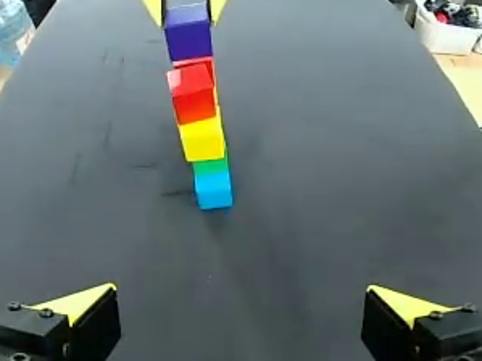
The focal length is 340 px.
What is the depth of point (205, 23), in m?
0.211
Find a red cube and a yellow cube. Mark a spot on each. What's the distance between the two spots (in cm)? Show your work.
Red cube: at (189, 82), depth: about 23.3 cm
Yellow cube: at (200, 136), depth: about 24.7 cm
Gap across the image: about 3.7 cm
Depth gap = 24.7 - 23.3 = 1.4 cm
Total distance = sqrt(gap across the image^2 + depth gap^2) = sqrt(3.7^2 + 1.4^2) = 4.0 cm
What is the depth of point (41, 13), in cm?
201.4
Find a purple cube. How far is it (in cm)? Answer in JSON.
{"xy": [186, 29], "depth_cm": 21.2}
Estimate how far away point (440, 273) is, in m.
0.262
